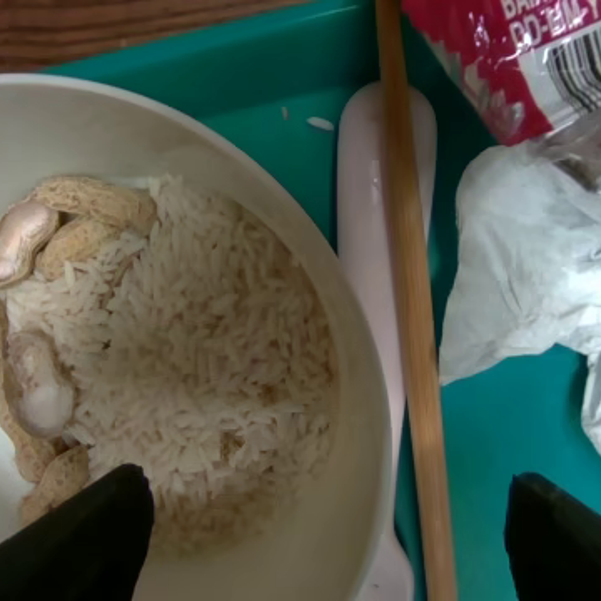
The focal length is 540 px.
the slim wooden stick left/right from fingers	1.6 cm to the right
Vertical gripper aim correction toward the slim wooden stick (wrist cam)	up
